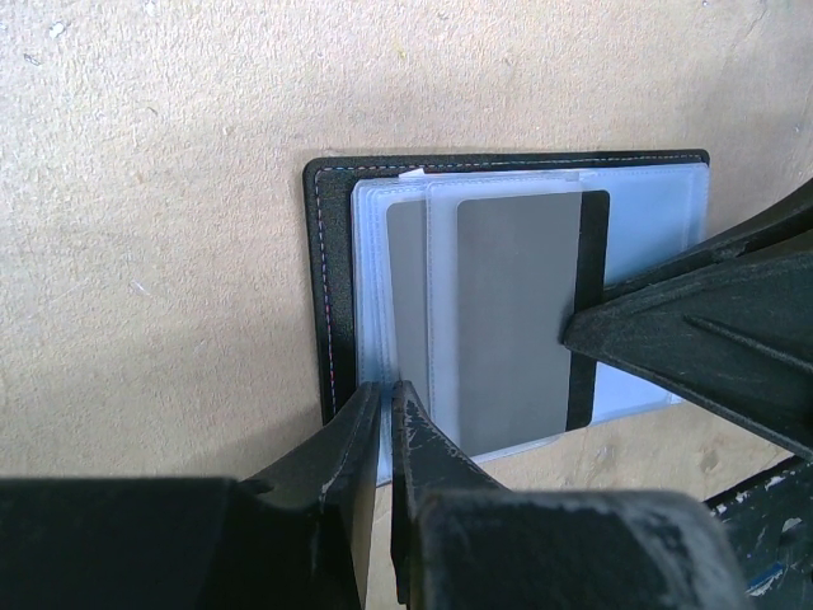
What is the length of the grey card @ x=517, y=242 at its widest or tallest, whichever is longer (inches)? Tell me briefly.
Judging from the image, the grey card @ x=517, y=242 is about 3.4 inches long.

